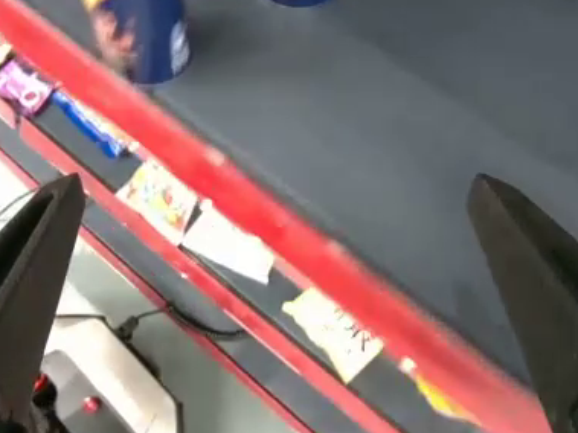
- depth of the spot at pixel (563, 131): 363 mm
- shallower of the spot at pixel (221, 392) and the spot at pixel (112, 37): The spot at pixel (112, 37)
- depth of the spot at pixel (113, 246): 1137 mm
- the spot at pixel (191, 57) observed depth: 354 mm
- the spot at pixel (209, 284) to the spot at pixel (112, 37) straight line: 483 mm
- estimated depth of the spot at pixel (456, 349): 294 mm
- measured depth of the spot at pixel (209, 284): 732 mm
